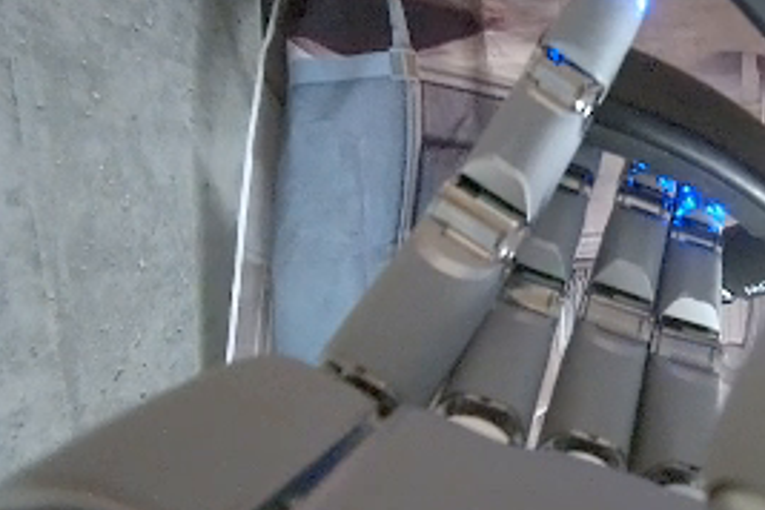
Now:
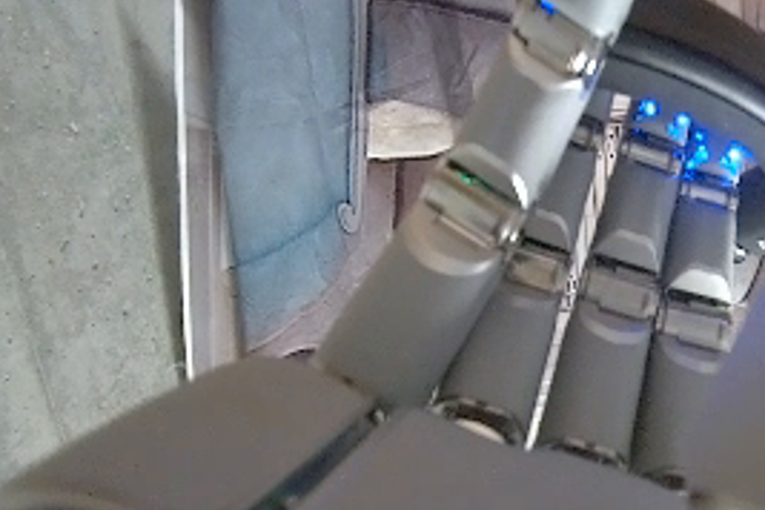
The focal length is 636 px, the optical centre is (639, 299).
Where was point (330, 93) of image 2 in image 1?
[379, 230]
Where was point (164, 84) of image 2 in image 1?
[227, 221]
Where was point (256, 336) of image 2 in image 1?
hidden
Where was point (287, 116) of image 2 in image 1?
[338, 252]
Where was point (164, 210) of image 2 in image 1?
[212, 338]
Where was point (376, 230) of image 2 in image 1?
hidden
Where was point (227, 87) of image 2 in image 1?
[285, 226]
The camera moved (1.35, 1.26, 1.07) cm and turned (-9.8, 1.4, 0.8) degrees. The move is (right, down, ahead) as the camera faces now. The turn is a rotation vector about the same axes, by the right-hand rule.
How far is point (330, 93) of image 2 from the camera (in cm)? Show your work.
Same point in image 1: (379, 230)
Lens distortion: small, but non-square pixels can throw off triangulation
Estimated depth ≈ 58.7 cm
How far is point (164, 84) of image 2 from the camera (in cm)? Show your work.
Same point in image 1: (227, 221)
Lens distortion: small, but non-square pixels can throw off triangulation
Estimated depth ≈ 60.3 cm
